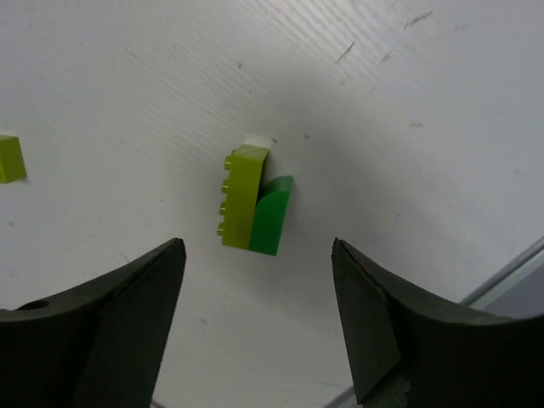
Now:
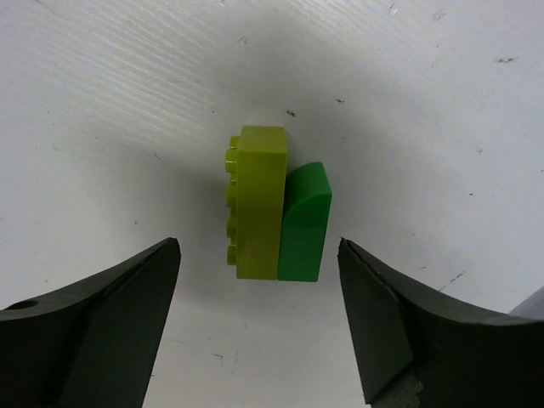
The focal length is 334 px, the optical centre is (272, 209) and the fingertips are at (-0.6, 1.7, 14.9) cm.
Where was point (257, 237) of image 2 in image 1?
[238, 216]
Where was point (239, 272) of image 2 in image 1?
[223, 241]
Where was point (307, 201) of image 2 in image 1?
[272, 195]
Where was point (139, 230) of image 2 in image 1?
[163, 206]
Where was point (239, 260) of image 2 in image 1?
[224, 232]
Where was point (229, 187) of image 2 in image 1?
[225, 181]
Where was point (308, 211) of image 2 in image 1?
[272, 202]
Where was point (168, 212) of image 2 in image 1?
[184, 195]
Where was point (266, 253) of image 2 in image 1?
[242, 230]
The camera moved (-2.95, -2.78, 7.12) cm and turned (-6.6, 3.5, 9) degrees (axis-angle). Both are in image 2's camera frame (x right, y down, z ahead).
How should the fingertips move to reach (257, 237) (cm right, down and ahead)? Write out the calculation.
Match in image 1: (238, 216)
Lens distortion: small
With the camera's turn undone = (238, 216) rotated by (6.6, -3.5, -9) degrees = (216, 184)
Disparity in y = 184 − 237 = -53 px
Pixels from centre = 184 − 209 = -25 px
Depth = (focal length × move down − pixels from centre × move ahead) / disparity = (334 × (-2.78) − (-25) × 7.12) / (-53) = (-928.52 − (-178)) / (-53) = -750.52 / (-53) = 14.2 cm
Right of the camera = (x − centre x) × depth / focal length = (257 − 272) × 14.2 / 334 = -0.6 cm
Down from the camera = (y − centre y) × depth / focal length = (237 − 209) × 14.2 / 334 = 1.2 cm
Offset = (right, down, depth) − fingertips = (-0.6, 1.2, 14.2) − (-0.6, 1.7, 14.9) = (0.0, -0.5, -0.7) cm
Between the fingers? yes
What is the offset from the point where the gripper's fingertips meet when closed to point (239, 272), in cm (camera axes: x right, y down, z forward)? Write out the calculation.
Match in image 1: (223, 241)
Lens distortion: small
With the camera's turn undone = (223, 241) rotated by (6.6, -3.5, -9) degrees = (205, 212)
Disparity in y = 212 − 272 = -60 px
Pixels from centre = 212 − 209 = 3 px
Depth = (focal length × move down − pixels from centre × move ahead) / disparity = (334 × (-2.78) − 3 × 7.12) / (-60) = (-928.52 − 21.36) / (-60) = -949.88 / (-60) = 15.8 cm
Right of the camera = (x − centre x) × depth / focal length = (239 − 272) × 15.8 / 334 = -1.6 cm
Down from the camera = (y − centre y) × depth / focal length = (272 − 209) × 15.8 / 334 = 3.0 cm
Offset = (right, down, depth) − fingertips = (-1.6, 3.0, 15.8) − (-0.6, 1.7, 14.9) = (-1.0, 1.3, 0.9) cm
Between the fingers? maybe
